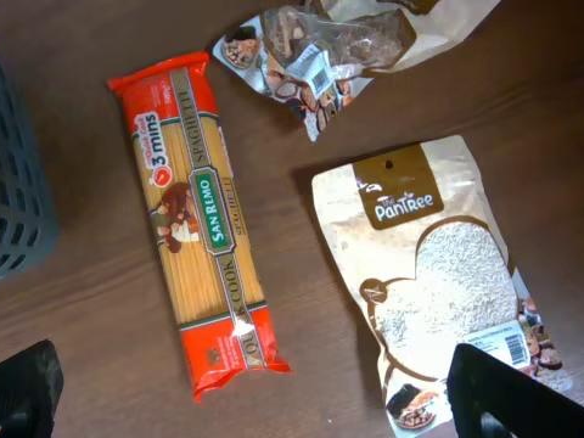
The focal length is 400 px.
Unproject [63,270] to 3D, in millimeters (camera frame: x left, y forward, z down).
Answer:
(222, 365, 51)

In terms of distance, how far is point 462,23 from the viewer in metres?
0.399

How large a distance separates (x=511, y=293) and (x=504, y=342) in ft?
0.137

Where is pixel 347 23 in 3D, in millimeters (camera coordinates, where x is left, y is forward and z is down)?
(-52, 381, -186)

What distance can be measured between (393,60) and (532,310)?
25.5cm

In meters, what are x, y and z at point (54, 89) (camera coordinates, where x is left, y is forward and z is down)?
(0.253, 0.395, -0.138)

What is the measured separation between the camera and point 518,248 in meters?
0.374

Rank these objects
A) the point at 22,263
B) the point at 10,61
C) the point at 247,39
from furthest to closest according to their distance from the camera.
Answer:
the point at 10,61
the point at 247,39
the point at 22,263

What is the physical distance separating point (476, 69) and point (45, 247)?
0.447m

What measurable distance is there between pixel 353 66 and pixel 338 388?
0.963 feet

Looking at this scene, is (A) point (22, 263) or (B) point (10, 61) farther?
(B) point (10, 61)

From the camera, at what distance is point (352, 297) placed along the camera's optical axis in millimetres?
364

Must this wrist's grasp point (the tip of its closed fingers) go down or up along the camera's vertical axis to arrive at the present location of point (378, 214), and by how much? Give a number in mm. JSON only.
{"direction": "up", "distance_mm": 38}

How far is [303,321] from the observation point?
360 millimetres

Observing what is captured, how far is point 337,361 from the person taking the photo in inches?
13.97

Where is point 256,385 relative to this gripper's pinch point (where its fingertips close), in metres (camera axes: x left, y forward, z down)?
(0.023, 0.256, 0.114)

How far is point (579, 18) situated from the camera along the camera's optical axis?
1.351 ft

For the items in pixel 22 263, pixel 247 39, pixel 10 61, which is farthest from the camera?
pixel 10 61

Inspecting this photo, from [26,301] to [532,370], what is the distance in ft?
1.505

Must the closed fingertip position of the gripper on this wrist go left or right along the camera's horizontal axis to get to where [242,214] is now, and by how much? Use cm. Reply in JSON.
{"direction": "left", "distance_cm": 3.7}

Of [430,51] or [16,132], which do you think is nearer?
[16,132]

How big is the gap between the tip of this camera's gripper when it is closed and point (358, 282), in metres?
0.268

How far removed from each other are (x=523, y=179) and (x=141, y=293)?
37.2 cm

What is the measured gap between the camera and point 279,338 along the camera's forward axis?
0.357 m

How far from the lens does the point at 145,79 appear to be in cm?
36.6

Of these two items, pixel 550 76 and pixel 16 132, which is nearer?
pixel 16 132

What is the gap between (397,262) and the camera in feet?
1.165
